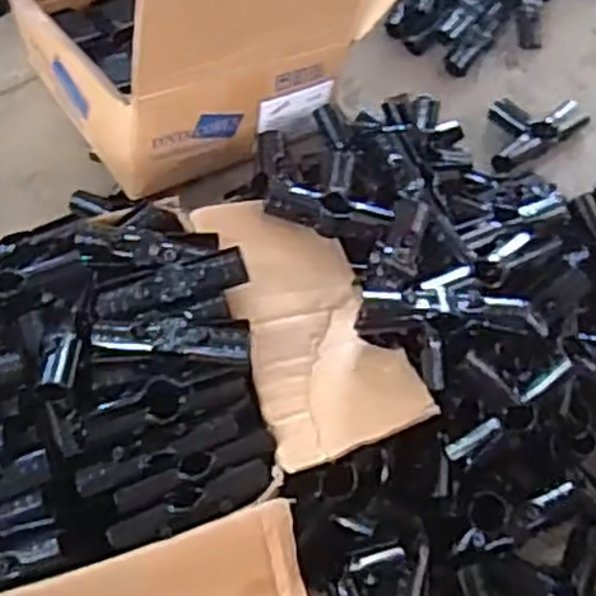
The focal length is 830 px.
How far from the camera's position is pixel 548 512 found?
0.737 metres

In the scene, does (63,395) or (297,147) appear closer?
(63,395)

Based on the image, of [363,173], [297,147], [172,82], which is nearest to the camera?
[172,82]

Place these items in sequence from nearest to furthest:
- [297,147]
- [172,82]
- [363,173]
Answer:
[172,82] < [363,173] < [297,147]

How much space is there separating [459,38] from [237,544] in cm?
71.8

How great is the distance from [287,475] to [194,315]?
0.149 meters

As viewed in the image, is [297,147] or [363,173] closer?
[363,173]

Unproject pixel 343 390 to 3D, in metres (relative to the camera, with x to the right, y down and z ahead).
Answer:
(0.037, 0.076, 0.724)

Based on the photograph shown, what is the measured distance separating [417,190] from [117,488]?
0.412 metres

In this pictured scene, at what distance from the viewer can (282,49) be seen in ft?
2.813

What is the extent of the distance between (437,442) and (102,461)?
0.289 m

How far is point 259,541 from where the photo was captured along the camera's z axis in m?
0.672

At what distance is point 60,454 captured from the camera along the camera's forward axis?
25.87 inches

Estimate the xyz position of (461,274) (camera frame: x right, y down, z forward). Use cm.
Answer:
(14.0, -2.3, 73.7)

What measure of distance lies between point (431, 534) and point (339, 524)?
0.078 m

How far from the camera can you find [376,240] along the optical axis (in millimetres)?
798

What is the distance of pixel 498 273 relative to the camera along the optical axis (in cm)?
76.2

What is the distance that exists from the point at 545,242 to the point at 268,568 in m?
0.396

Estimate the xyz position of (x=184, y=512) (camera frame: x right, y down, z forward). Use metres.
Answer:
(-0.089, 0.163, 0.656)

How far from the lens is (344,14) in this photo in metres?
0.872

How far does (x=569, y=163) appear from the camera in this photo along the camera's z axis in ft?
3.314

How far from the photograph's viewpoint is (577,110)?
102.6 cm
